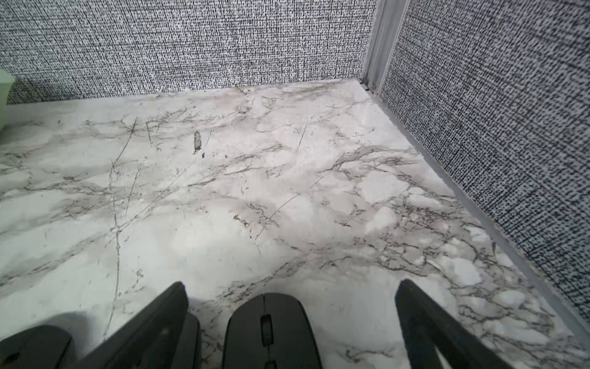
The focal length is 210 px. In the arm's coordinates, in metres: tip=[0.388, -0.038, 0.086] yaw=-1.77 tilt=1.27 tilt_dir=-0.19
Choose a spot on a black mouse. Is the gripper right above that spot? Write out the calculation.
Black mouse: at (269, 335)
Going straight down, the gripper lands at: (289, 327)
Offset right in the picture ≈ -0.013 m
Offset up in the picture ≈ -0.004 m
Picture right, in the arm's axes = (cos(yaw), sin(yaw)) = (cos(-1.77), sin(-1.77)) = (-0.198, -0.980)
Picture up, in the arm's axes = (-sin(yaw), cos(yaw)) = (0.980, -0.198)
Move = offset right × picture right + offset up × picture up = -0.013 × (-0.198, -0.980) + (-0.004) × (0.980, -0.198) = (-0.001, 0.014) m
Goal = tip + move = (0.388, -0.038) + (-0.001, 0.014) = (0.387, -0.024) m
Length of the move = √((-0.001)² + 0.014²) = 0.014 m
Lined up (within 0.02 m)? 0.014 < 0.02, so yes
